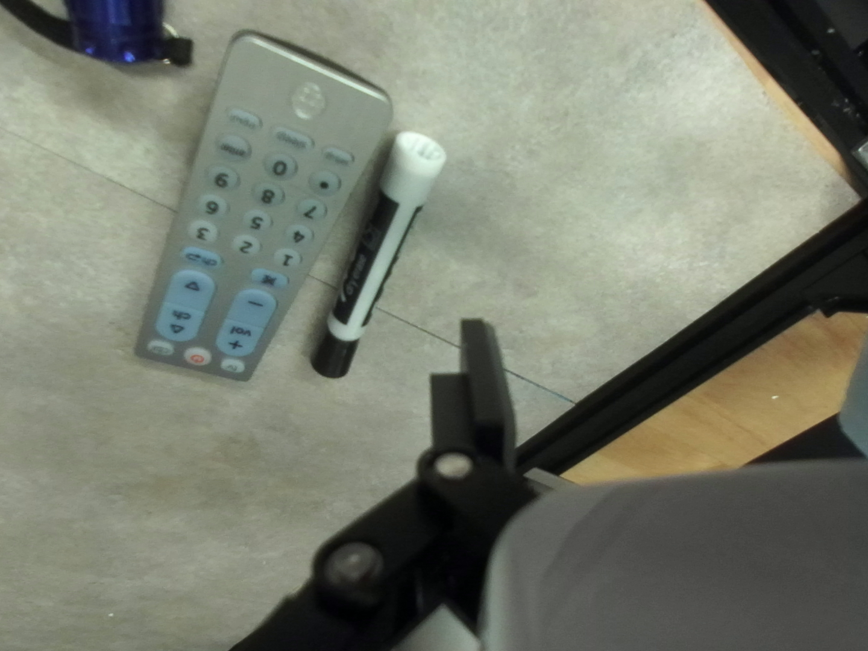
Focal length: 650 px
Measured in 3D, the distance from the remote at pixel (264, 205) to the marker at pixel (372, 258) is 4.8 centimeters.
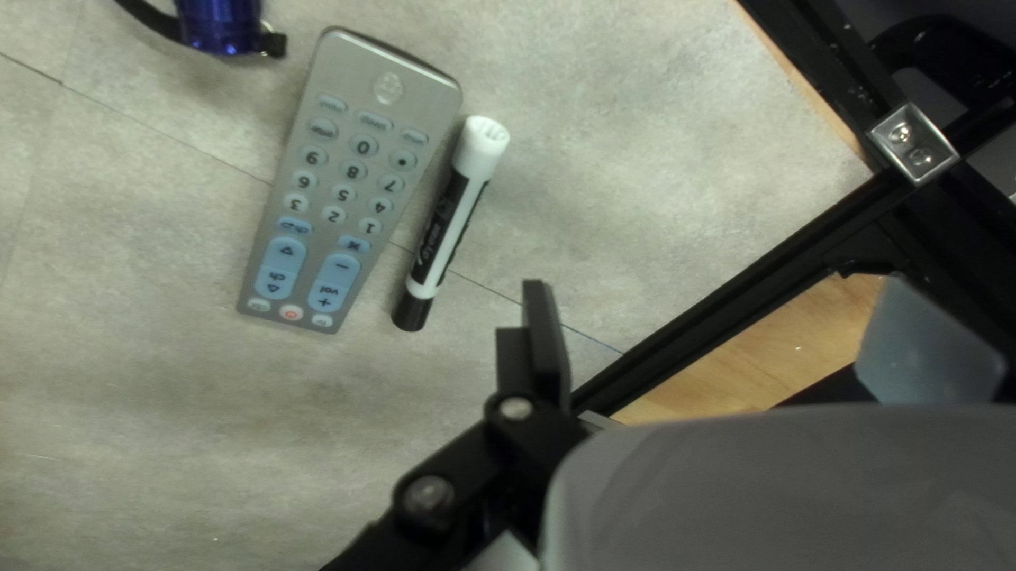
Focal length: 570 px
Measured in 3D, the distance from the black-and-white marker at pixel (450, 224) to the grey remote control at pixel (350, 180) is 4.8 centimeters.
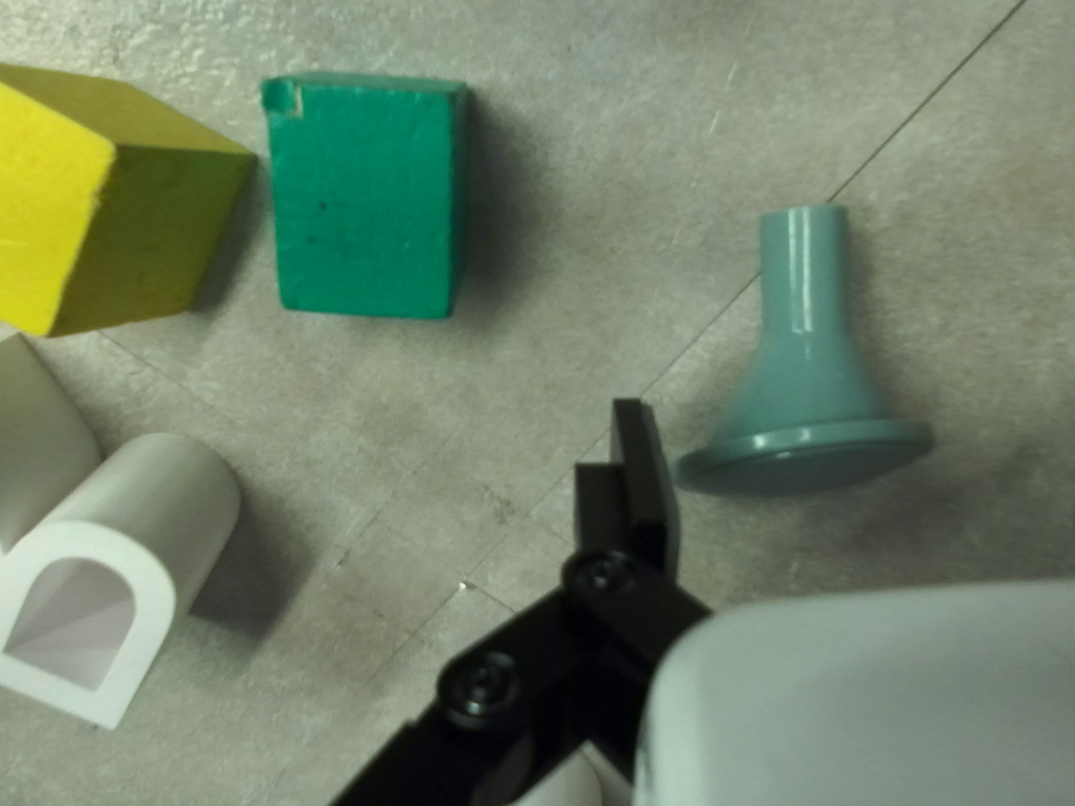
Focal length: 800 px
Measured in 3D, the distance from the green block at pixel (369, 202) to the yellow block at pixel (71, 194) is 5.0 centimeters.
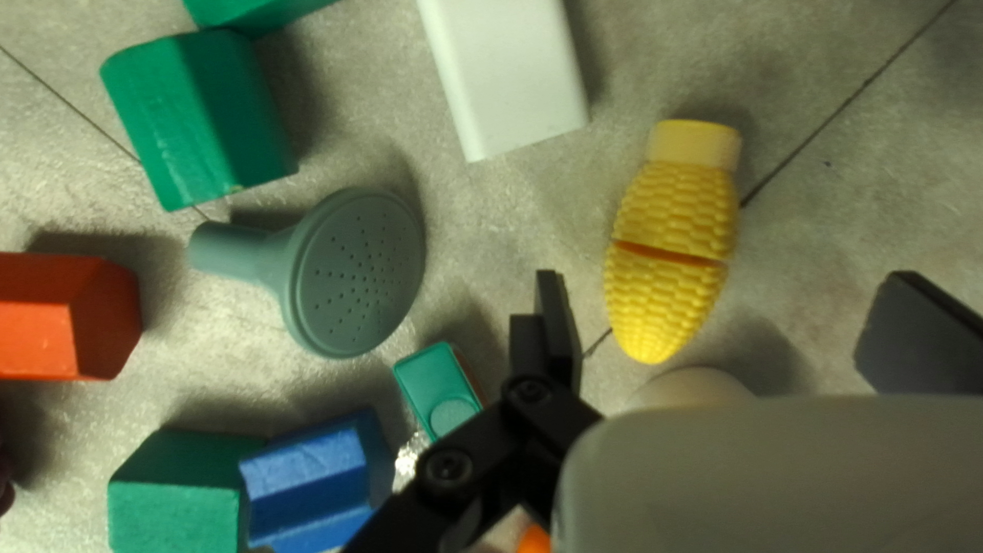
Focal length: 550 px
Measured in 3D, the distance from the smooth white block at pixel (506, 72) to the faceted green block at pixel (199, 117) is 8.3 centimeters.
